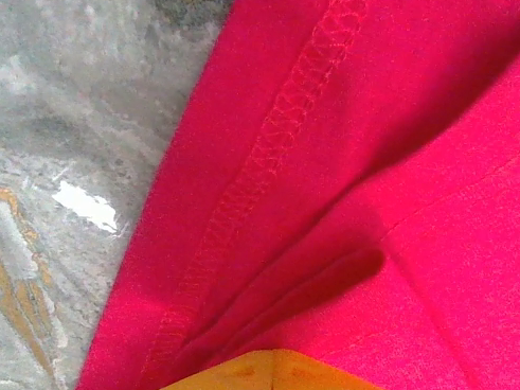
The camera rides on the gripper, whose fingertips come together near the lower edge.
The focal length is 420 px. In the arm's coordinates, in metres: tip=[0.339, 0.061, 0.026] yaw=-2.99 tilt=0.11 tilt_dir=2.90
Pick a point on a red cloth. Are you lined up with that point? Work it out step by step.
Red cloth: pixel (374, 198)
Spot straight below the gripper: (267, 343)
Error right in the picture ≈ 0.021 m
Error up in the picture ≈ 0.039 m
Picture right, in the arm's axes = (cos(yaw), sin(yaw)) = (cos(-2.99), sin(-2.99)) = (-0.989, -0.151)
Picture up, in the arm's axes = (-sin(yaw), cos(yaw)) = (0.151, -0.989)
Move = error right * picture right + error up * picture up = 0.021 * (-0.989, -0.151) + 0.039 * (0.151, -0.989) = (-0.015, -0.042) m
Goal = tip + move = (0.339, 0.061) + (-0.015, -0.042) = (0.324, 0.019) m
Length of the move = sqrt((-0.015)^2 + (-0.042)^2) = 0.045 m
Lined up (within 0.02 m)? 0.045 >= 0.02, so no
